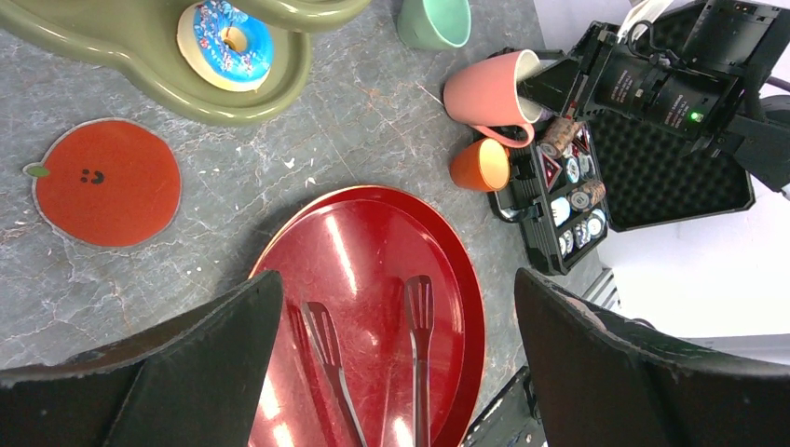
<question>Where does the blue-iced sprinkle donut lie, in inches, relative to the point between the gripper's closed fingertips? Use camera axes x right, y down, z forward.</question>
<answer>-5.0, -5.9, 5.7</answer>
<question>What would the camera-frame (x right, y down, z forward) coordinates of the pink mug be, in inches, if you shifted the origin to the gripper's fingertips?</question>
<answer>4.0, -6.4, 13.2</answer>
